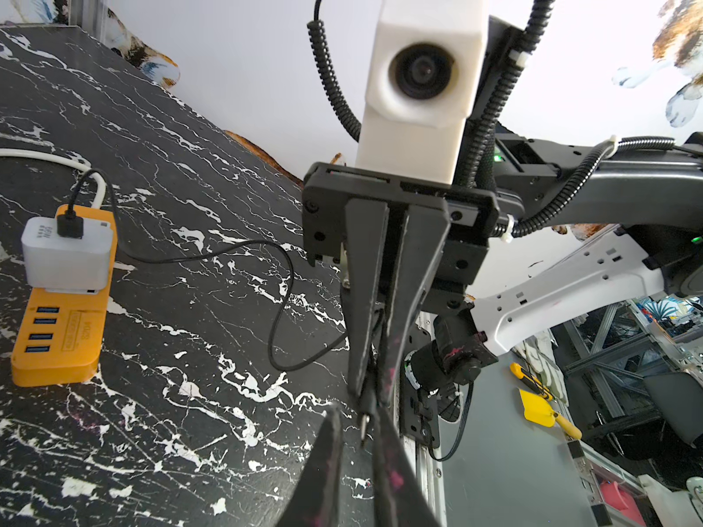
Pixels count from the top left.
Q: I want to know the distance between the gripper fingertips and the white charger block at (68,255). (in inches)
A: ~10.7 in
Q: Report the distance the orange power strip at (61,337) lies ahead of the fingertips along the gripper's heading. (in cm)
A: ~12.1 cm
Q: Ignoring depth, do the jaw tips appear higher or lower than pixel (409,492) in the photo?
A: higher
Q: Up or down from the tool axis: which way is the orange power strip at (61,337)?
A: down
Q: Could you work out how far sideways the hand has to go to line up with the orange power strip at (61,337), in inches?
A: 9.3 in left
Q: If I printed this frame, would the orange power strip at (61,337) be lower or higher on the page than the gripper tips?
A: higher
